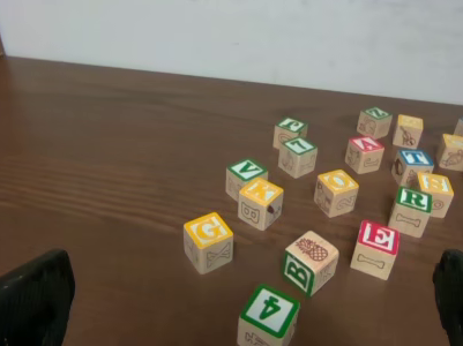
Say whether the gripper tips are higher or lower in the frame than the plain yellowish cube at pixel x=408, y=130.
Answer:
lower
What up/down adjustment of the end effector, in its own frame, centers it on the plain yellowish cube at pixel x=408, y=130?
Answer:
down: 12 cm
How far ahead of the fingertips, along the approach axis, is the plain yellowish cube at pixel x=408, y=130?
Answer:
35 cm
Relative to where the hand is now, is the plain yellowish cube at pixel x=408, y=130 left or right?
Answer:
right
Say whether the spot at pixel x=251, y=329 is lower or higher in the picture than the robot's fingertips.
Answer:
lower
